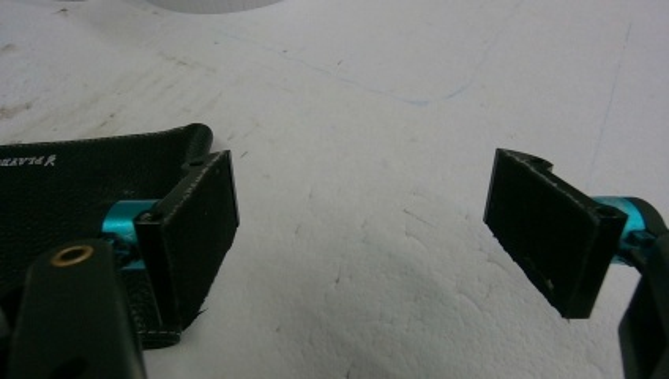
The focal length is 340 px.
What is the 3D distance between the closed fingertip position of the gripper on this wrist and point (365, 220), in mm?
38

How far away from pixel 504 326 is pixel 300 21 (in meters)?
0.223

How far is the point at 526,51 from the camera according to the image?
8.57 inches

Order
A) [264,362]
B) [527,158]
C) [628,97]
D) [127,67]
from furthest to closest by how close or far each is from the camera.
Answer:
[127,67] → [628,97] → [264,362] → [527,158]

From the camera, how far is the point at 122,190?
0.141m

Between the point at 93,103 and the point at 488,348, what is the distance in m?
0.233

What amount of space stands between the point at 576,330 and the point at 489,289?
30mm

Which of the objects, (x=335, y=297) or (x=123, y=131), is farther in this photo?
(x=123, y=131)

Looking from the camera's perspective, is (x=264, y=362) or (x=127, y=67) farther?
(x=127, y=67)

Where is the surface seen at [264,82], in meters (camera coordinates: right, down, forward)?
(-0.041, -0.063, 0.203)

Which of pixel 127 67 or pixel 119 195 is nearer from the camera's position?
pixel 119 195

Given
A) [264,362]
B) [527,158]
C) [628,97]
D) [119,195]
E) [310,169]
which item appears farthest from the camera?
[628,97]

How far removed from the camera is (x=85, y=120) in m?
0.189

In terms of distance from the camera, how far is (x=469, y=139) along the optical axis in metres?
0.175

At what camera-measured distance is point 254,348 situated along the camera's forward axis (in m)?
0.122

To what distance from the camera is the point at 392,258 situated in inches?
5.50

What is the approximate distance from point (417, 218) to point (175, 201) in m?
0.102

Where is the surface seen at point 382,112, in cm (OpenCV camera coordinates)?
(2.6, -4.1, 18.7)

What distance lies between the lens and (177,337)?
12.1 cm

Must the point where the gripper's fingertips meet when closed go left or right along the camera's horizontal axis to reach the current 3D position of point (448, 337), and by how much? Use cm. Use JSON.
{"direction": "right", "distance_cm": 3.2}

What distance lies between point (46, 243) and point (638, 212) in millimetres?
181

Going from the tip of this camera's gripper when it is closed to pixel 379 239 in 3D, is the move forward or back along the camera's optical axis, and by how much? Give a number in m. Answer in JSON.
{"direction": "forward", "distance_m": 0.032}

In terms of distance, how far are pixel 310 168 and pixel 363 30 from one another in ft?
0.404

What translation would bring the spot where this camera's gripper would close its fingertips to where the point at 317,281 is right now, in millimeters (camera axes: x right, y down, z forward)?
(-15, 30, 22)

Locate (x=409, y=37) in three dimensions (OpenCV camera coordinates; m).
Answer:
(0.050, -0.101, 0.228)

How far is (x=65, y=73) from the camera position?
0.215 metres

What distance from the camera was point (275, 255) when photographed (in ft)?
0.464
